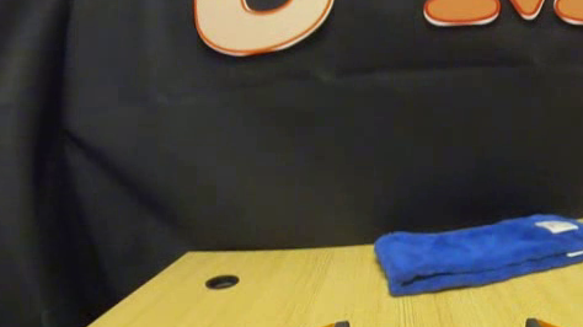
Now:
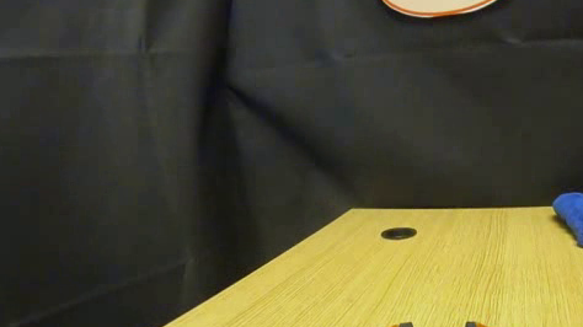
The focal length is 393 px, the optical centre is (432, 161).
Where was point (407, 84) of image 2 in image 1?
[223, 125]
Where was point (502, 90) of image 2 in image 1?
[314, 129]
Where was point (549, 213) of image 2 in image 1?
[371, 255]
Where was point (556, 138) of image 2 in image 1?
[372, 176]
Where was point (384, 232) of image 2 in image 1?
[209, 281]
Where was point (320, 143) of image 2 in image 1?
[151, 187]
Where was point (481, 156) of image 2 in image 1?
[299, 197]
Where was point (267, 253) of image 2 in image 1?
[124, 296]
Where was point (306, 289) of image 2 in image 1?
out of view
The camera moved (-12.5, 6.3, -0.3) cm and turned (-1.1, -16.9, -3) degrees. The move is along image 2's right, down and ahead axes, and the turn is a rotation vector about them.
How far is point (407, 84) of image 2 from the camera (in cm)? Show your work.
In image 1: (223, 125)
Lens distortion: too large to triangulate
Estimated depth: about 72.0 cm
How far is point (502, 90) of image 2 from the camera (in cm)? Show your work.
In image 1: (314, 129)
Lens distortion: too large to triangulate
Estimated depth: about 67.8 cm
